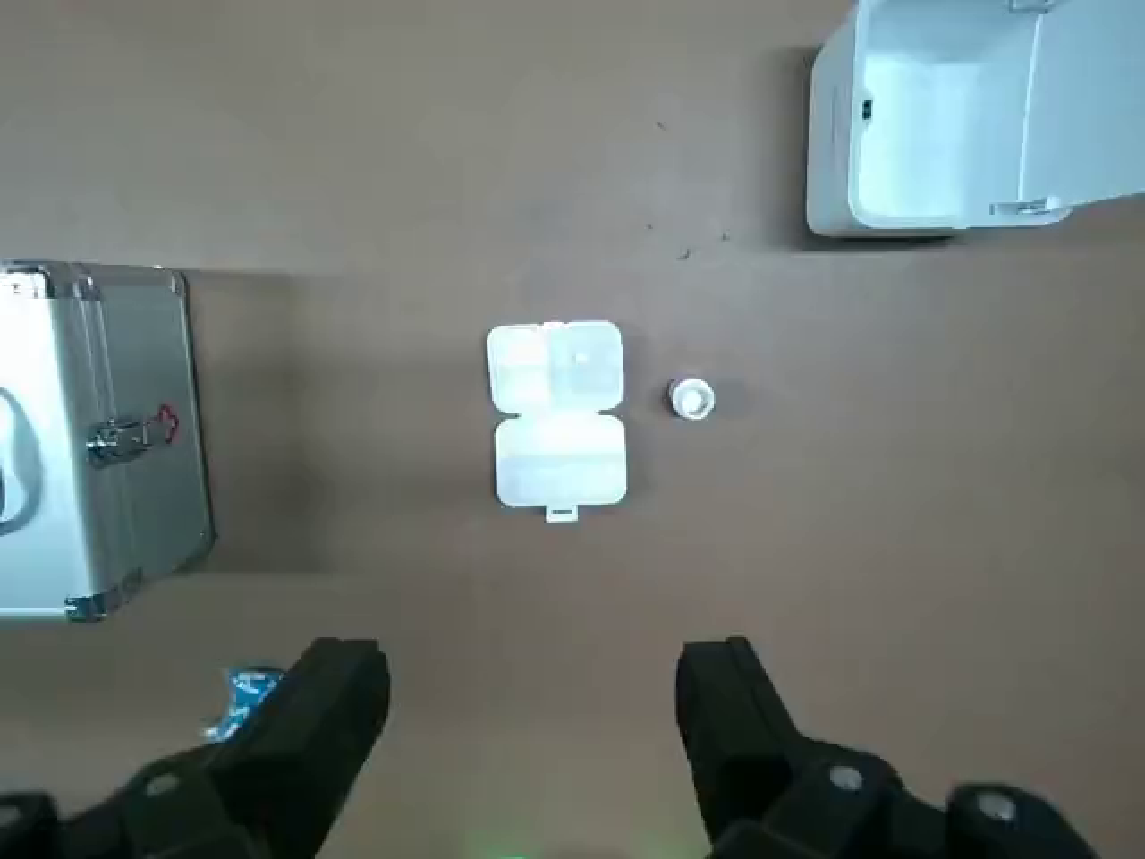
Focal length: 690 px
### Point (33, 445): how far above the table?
158 mm

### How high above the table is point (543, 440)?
15 mm

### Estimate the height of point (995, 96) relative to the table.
46 mm

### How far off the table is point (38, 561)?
158 mm

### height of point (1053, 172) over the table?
113 mm

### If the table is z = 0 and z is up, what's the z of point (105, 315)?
109 mm

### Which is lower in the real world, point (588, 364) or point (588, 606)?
Point (588, 606)

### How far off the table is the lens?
590 mm

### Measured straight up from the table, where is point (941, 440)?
0 mm

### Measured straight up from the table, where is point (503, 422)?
16 mm

